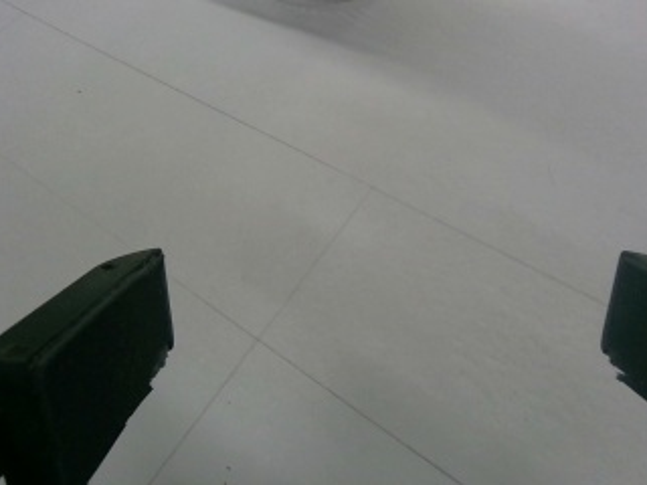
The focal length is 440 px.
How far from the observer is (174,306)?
0.210m

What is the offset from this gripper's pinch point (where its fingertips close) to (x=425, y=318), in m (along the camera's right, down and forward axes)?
(0.030, 0.027, 0.078)

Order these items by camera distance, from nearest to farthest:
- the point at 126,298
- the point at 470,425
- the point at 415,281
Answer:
the point at 126,298, the point at 470,425, the point at 415,281

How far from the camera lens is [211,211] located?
0.754 ft

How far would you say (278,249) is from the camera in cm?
21.5

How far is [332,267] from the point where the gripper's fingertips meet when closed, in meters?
0.096

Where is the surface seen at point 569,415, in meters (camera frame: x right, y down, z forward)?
(0.096, 0.067, 0.165)

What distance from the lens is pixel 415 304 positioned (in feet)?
0.634

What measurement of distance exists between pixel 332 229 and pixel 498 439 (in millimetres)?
115

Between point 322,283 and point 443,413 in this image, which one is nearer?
point 443,413

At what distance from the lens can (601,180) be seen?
8.11 inches

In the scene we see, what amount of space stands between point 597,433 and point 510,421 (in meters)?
0.032

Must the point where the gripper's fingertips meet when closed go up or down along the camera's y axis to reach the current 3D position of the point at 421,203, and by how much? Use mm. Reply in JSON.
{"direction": "up", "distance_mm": 26}

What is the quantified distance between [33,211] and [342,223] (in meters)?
0.171

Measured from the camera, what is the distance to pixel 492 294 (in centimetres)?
19.0

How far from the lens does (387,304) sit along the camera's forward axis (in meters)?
0.195

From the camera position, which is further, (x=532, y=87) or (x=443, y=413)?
(x=532, y=87)

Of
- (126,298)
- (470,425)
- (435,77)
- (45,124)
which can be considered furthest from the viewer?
(45,124)

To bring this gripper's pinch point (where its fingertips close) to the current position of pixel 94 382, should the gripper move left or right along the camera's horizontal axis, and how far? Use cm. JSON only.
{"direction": "left", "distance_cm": 4.9}

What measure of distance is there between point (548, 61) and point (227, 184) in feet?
0.636

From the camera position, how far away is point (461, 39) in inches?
10.24

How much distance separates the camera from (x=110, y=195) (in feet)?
0.802

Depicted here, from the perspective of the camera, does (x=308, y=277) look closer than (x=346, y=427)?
No

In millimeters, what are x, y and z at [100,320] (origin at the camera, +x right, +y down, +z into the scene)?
(-35, 12, 70)

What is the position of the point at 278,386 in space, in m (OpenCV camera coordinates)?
(-0.019, 0.061, 0.186)

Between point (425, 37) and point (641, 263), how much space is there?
22.6 cm

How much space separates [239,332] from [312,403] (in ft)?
0.150
